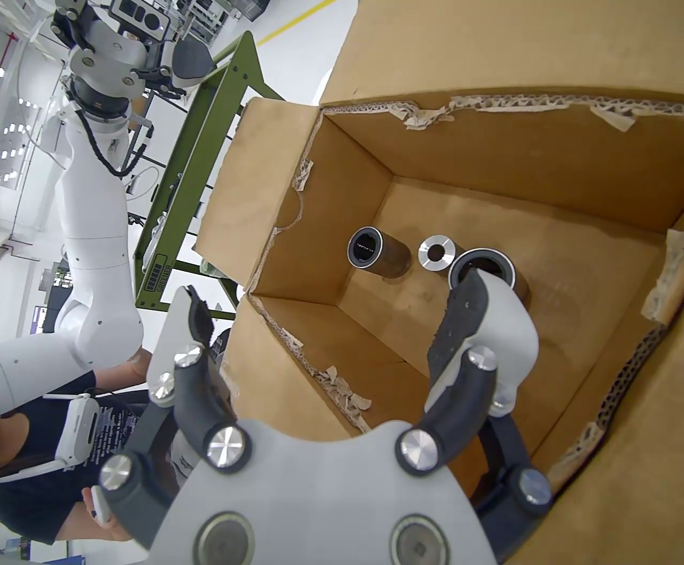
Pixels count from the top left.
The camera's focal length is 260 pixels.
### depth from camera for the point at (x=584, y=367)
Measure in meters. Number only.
0.194

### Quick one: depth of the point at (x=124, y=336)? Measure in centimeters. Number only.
42.1

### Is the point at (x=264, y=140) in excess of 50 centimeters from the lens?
no

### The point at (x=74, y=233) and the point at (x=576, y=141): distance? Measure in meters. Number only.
0.551

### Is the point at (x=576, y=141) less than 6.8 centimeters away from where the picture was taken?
no

